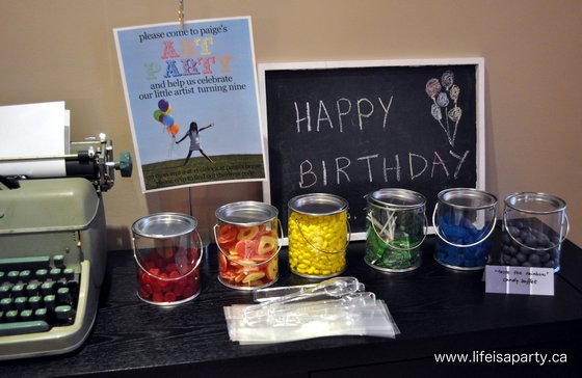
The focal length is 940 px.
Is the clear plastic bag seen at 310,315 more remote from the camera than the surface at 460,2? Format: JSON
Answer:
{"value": false}
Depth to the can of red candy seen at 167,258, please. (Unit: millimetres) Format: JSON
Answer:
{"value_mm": 1266}
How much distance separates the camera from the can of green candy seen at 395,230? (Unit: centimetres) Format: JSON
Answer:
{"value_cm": 134.7}
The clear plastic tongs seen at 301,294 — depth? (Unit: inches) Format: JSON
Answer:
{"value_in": 50.6}
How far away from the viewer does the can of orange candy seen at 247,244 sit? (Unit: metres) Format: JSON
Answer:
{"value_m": 1.291}
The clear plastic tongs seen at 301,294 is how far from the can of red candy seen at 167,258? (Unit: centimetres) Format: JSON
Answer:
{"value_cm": 18.9}
